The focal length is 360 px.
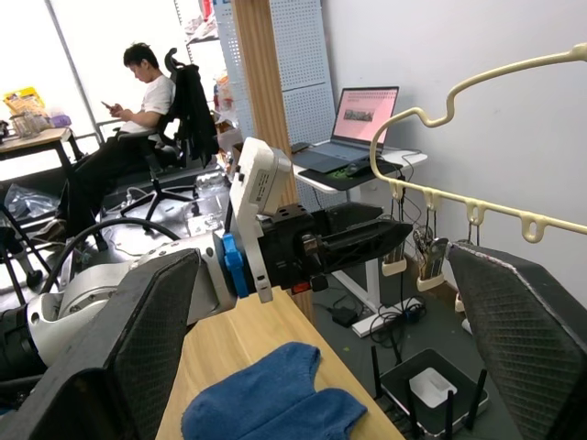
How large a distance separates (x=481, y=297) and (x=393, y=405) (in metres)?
1.09

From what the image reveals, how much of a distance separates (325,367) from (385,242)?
0.23 metres

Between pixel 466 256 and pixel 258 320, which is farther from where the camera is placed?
pixel 258 320

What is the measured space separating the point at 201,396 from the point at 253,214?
10.90 inches

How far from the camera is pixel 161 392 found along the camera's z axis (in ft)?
0.25

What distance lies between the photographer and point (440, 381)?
40.63 inches

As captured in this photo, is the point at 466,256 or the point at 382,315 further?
the point at 382,315

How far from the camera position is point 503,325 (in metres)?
0.08

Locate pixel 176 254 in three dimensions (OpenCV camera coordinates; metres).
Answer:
(-0.032, 0.010, 0.097)

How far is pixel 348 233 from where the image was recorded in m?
0.27

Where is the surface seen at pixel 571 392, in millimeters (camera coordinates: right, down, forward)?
(49, 31, 62)

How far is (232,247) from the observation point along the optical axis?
25.3 cm

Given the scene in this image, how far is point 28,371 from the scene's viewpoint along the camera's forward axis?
0.23 metres

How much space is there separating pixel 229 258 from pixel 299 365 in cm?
24.8

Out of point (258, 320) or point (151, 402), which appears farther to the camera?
point (258, 320)

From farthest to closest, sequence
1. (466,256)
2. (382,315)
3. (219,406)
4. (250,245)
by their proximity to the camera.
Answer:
(382,315), (219,406), (250,245), (466,256)

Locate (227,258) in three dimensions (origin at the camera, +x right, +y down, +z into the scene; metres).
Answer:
(-0.047, 0.029, 0.251)

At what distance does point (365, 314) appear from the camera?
1.39 meters

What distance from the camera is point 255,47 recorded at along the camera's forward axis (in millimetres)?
456

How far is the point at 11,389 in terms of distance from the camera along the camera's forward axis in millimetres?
228

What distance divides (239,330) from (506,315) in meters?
0.48

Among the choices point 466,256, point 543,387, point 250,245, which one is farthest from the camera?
point 250,245

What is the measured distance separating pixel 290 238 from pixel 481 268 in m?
0.18
